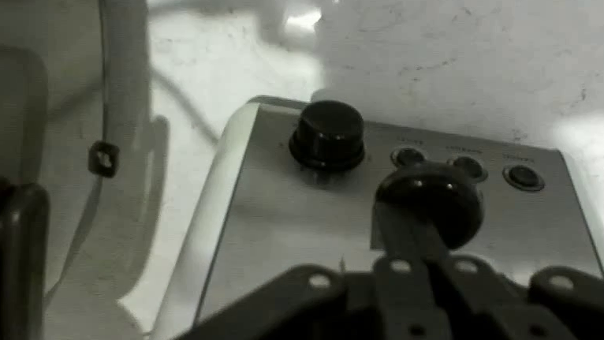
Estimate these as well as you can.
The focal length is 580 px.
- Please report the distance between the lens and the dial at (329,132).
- 21.3 cm.
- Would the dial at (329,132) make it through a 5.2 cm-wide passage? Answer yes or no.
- Yes.
